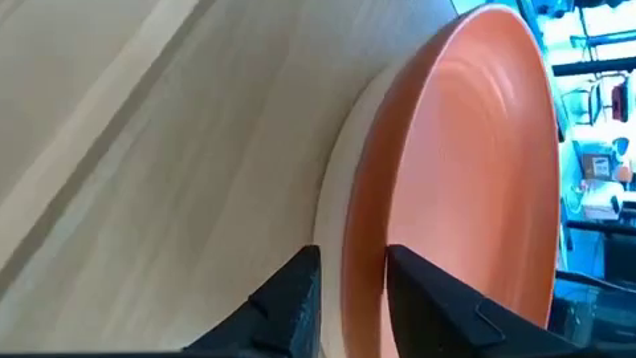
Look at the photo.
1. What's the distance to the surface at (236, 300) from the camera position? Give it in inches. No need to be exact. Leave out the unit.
5
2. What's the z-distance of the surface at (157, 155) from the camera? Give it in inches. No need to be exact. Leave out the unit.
4
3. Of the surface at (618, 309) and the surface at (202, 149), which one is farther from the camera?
surface at (618, 309)
